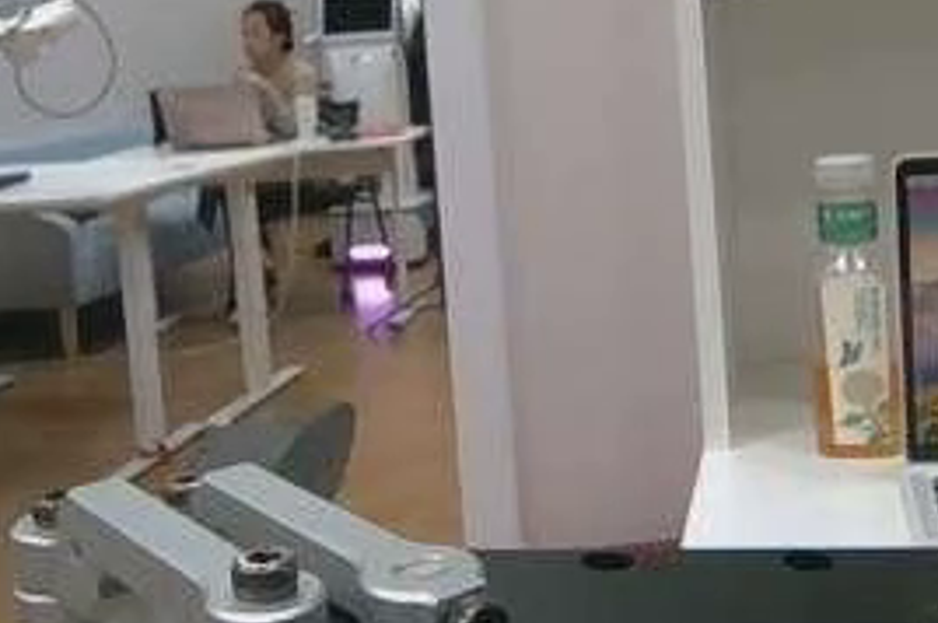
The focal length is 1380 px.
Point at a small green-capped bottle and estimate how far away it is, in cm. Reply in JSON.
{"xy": [855, 309], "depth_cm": 91.6}
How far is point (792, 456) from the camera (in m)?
0.95
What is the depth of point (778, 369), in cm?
116.4
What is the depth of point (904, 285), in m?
0.85
